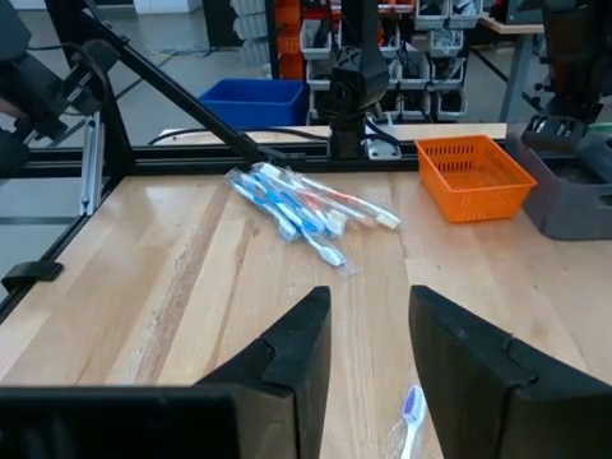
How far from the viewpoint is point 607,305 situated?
15.46 inches

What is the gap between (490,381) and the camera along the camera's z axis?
0.06m

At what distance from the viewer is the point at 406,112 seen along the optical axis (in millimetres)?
2259

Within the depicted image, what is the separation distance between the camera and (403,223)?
525 mm

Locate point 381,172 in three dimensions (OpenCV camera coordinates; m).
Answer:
(0.119, -0.089, 0.638)

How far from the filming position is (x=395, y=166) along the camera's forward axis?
636 millimetres

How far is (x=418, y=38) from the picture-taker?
6.748 ft

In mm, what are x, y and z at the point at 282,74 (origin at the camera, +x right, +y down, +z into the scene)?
(-144, -976, 2602)

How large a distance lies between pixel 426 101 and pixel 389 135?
1.70 meters

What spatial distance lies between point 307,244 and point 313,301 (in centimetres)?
40.9

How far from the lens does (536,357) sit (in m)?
0.06

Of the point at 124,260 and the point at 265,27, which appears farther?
the point at 265,27

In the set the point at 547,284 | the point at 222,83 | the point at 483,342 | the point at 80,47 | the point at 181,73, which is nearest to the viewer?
the point at 483,342

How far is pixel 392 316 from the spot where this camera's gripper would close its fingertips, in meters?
0.31

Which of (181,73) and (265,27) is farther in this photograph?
(181,73)

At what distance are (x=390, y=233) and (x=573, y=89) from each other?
25.4 cm

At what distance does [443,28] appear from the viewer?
6.333 ft

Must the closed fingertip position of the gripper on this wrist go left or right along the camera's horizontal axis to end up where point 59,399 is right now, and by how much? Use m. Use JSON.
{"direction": "left", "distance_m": 0.037}

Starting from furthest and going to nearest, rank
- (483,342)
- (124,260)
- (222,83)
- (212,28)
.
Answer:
1. (212,28)
2. (222,83)
3. (124,260)
4. (483,342)

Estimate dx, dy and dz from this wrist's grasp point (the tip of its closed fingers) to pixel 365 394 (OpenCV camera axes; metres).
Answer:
(0.033, 0.117, 0.227)

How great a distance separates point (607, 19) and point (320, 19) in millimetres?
2128

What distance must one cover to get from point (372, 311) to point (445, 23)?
6.285 ft

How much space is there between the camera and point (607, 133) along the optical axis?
56.8 cm

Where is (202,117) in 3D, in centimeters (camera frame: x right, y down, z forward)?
(-15.0, -16.3, 60.9)

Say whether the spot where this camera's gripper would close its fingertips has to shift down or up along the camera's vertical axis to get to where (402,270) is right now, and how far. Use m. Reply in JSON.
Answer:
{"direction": "down", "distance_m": 0.027}

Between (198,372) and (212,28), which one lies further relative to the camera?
(212,28)

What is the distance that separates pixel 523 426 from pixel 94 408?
5.1 centimetres
